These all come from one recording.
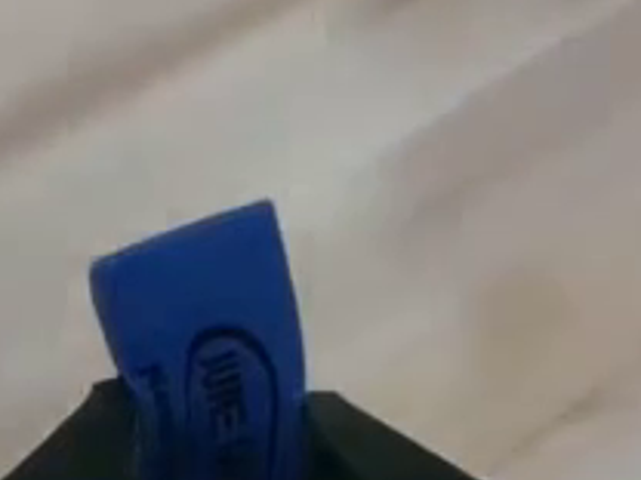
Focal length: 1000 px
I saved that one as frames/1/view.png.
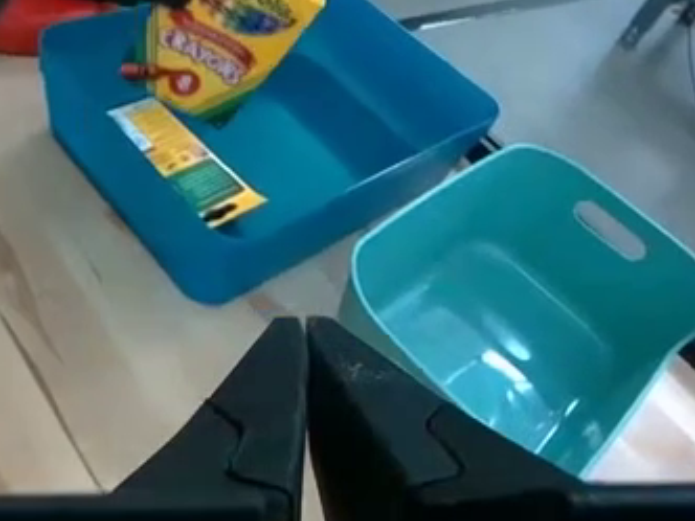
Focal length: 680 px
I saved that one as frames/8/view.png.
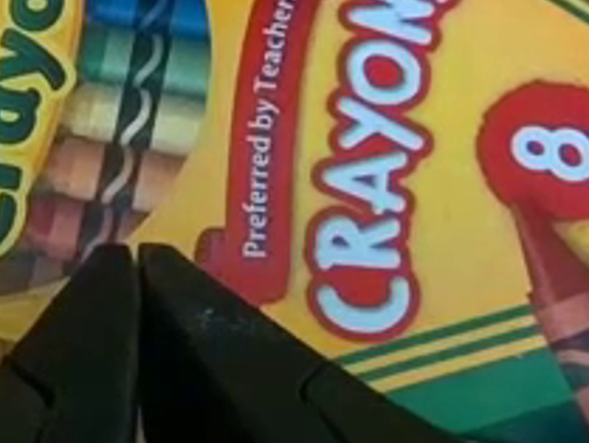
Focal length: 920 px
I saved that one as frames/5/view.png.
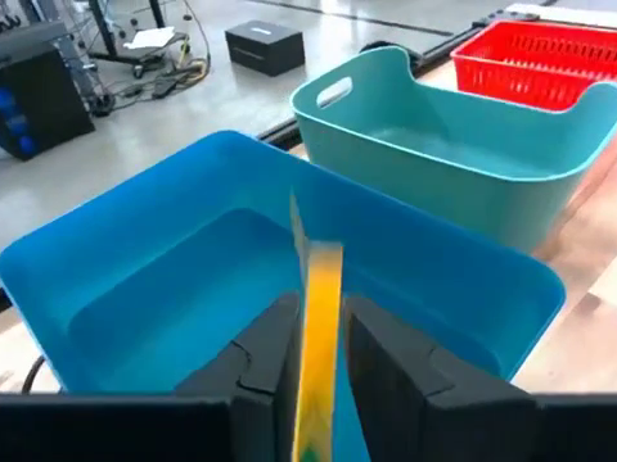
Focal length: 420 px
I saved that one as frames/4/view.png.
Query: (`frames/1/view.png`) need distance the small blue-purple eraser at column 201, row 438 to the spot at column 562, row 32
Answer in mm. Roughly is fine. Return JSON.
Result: {"value_mm": 216}
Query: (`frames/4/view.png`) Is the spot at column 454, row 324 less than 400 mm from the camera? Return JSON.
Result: {"value": true}
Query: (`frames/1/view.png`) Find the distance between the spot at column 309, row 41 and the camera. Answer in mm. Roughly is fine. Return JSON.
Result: {"value_mm": 248}
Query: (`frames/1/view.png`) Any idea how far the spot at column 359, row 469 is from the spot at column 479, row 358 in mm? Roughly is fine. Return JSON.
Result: {"value_mm": 189}
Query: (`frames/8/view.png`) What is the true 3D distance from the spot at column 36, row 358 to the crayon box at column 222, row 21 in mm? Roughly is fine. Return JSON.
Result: {"value_mm": 195}
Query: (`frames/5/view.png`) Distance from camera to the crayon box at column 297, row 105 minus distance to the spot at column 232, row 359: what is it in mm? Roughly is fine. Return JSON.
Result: {"value_mm": 38}
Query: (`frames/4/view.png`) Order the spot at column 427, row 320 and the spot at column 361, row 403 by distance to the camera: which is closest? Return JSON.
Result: {"value": "spot at column 361, row 403"}
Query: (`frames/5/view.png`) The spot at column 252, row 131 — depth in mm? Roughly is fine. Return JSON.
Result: {"value_mm": 116}
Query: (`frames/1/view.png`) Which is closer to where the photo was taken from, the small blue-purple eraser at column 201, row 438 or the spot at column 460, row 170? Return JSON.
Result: {"value": "small blue-purple eraser at column 201, row 438"}
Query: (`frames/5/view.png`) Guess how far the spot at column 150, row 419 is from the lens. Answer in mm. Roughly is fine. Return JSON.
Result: {"value_mm": 96}
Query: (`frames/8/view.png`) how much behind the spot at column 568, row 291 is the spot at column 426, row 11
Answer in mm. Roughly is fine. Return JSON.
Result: {"value_mm": 2130}
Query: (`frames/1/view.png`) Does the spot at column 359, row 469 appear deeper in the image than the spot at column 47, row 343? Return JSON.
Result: {"value": false}
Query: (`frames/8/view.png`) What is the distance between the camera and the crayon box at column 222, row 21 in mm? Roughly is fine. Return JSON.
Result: {"value_mm": 349}
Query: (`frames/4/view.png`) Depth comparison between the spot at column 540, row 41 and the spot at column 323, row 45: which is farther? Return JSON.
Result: {"value": "spot at column 323, row 45"}
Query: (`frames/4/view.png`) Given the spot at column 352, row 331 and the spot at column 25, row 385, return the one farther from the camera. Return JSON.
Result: {"value": "spot at column 25, row 385"}
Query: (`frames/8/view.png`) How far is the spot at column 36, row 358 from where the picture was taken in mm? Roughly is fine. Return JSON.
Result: {"value_mm": 313}
